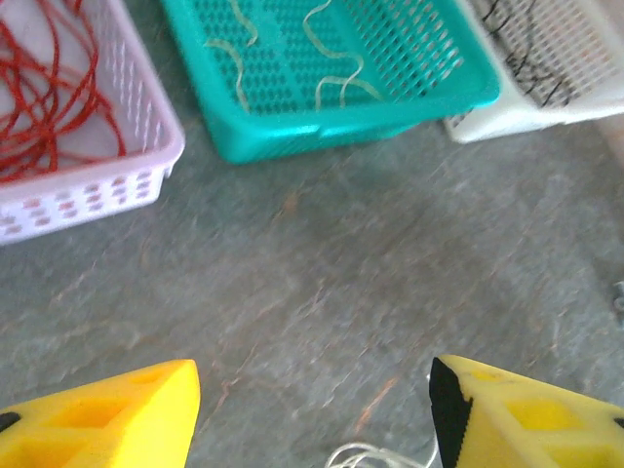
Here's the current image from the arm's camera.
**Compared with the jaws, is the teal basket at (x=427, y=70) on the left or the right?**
Right, judging by the image.

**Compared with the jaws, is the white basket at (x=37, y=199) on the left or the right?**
Left, judging by the image.

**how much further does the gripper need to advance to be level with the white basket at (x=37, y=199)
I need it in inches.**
About 3.9 in along the axis.

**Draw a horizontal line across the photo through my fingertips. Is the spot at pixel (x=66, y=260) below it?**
No.

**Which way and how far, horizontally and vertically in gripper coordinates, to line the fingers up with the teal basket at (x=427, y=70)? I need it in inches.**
Shift 4.3 in right and 2.1 in up.

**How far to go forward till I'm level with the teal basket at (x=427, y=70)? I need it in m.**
Still 0.330 m.

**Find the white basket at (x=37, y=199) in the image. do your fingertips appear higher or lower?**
In the image, the fingertips appear lower than the white basket at (x=37, y=199).

